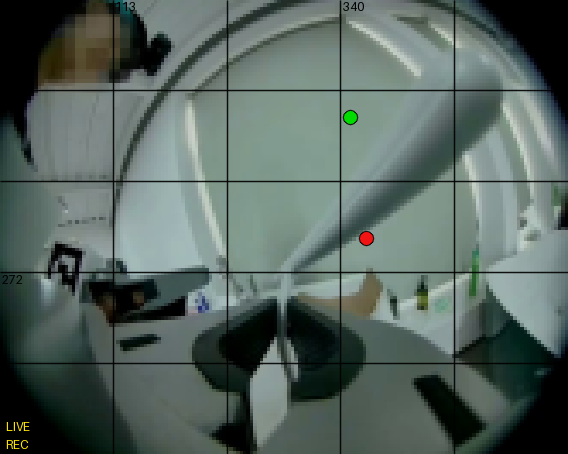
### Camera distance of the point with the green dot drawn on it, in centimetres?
50.2 centimeters

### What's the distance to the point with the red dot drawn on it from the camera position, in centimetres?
56.0 centimeters

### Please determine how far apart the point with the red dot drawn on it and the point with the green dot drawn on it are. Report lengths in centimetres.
58.9 centimeters

